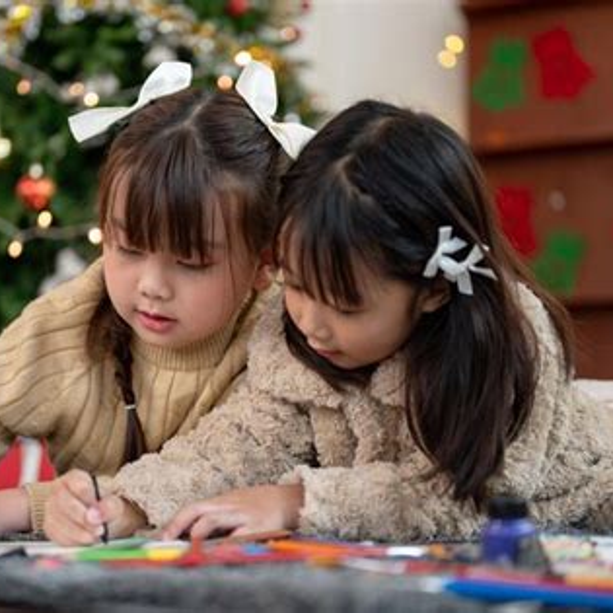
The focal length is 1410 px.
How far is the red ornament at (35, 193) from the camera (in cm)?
252.5
